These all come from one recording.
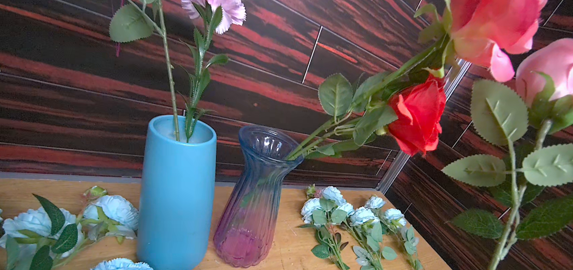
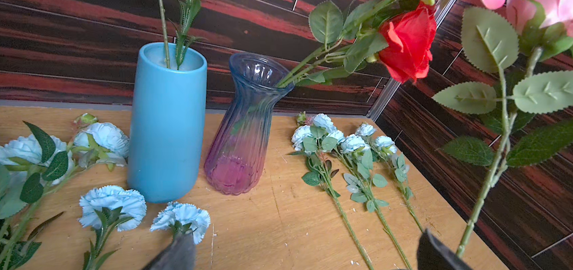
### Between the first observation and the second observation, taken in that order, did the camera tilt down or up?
Down

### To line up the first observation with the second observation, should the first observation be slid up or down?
Up

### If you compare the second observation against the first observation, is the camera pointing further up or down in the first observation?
Up

